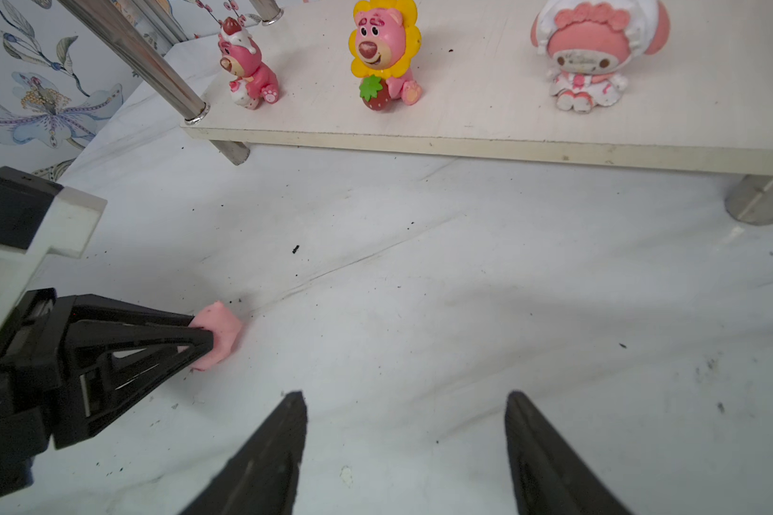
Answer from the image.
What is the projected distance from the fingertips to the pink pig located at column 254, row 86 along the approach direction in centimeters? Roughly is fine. 25
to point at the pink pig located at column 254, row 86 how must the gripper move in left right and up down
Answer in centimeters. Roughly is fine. left by 13, then up by 7
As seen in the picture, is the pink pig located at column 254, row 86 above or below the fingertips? above
